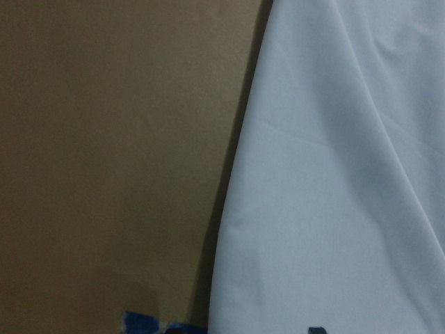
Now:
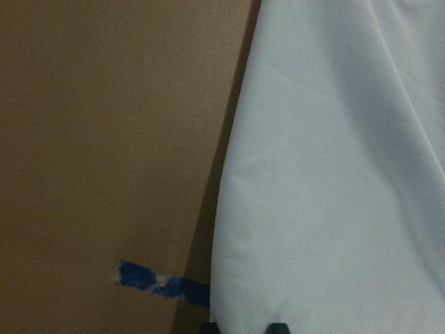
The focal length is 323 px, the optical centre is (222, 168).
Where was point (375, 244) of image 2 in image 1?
[361, 280]
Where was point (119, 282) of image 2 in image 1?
[124, 332]
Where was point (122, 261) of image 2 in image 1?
[127, 312]
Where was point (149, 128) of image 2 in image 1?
[153, 186]
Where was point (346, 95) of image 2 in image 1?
[334, 143]
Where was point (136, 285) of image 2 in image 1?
[141, 333]
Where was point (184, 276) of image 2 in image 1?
[184, 322]
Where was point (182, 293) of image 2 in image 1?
out of view
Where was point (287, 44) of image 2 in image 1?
[280, 100]
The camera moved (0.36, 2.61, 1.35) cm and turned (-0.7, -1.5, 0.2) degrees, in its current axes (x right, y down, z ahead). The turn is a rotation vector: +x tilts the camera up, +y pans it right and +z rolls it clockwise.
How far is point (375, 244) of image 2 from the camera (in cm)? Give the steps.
Same point in image 1: (361, 280)
Lens distortion: small
Without the rotation = (361, 280) rotated by (0.7, 1.5, -0.2) degrees = (371, 276)
Shift in y = 276 − 244 = 32 px
Pixels from centre = 276 − 168 = 108 px
Depth = (focal length × move down − pixels from centre × move ahead) ÷ shift = (323 × 2.61 − 108 × 1.35) ÷ 32 = (843.03 − 145.8) ÷ 32 = 697.23 ÷ 32 = 21.8 cm
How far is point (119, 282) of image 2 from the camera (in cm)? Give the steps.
Same point in image 1: (124, 332)
Lens distortion: small
Without the rotation = (124, 332) rotated by (0.7, 1.5, -0.2) degrees = (134, 326)
Shift in y = 326 − 282 = 44 px
Pixels from centre = 326 − 168 = 158 px
Depth = (focal length × move down − pixels from centre × move ahead) ÷ shift = (323 × 2.61 − 158 × 1.35) ÷ 44 = (843.03 − 213.3) ÷ 44 = 629.73 ÷ 44 = 14.3 cm
